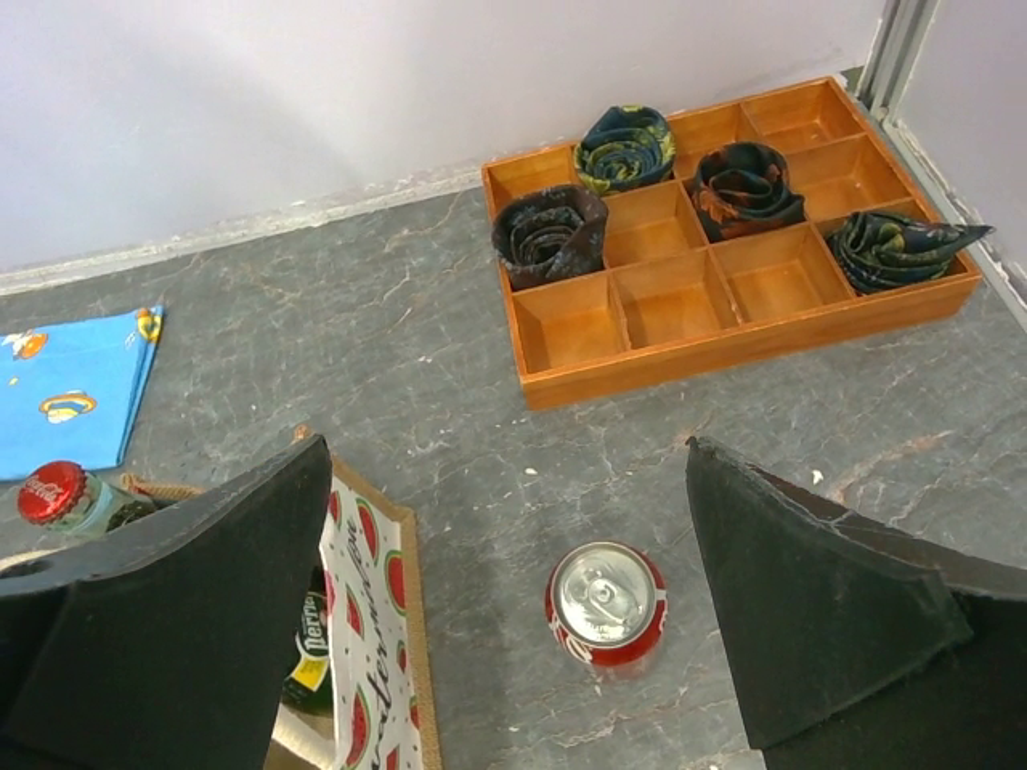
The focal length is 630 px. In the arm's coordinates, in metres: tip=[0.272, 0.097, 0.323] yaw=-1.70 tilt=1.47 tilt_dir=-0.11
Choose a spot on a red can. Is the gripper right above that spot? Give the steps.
Red can: at (607, 607)
Where the gripper would land: (591, 633)
Offset right in the picture ~ 0.009 m
Offset up in the picture ~ 0.011 m
Picture right, in the arm's axes = (cos(yaw), sin(yaw)) = (cos(-1.70), sin(-1.70)) = (-0.129, -0.992)
Picture up, in the arm's axes = (-sin(yaw), cos(yaw)) = (0.992, -0.129)
Move = offset right * picture right + offset up * picture up = 0.009 * (-0.129, -0.992) + 0.011 * (0.992, -0.129) = (0.010, -0.010) m
New position = tip + move = (0.272, 0.097) + (0.010, -0.010) = (0.282, 0.087) m
Distance to move = sqrt(0.010**2 + (-0.010)**2) = 0.014 m
Lined up (within 0.02 m)? 0.014 < 0.02, so yes
